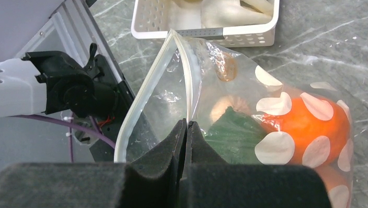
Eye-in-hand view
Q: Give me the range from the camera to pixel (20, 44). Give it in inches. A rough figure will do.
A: I'd estimate 23 inches.
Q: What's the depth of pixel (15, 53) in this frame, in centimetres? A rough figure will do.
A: I'd estimate 61 centimetres.
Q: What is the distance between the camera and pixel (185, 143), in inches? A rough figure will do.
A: It's about 4 inches away.
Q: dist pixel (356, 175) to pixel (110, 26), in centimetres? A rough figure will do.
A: Around 49 centimetres.
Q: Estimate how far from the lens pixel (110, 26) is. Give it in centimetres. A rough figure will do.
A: Approximately 48 centimetres.
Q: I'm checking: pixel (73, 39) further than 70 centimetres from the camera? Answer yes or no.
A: no
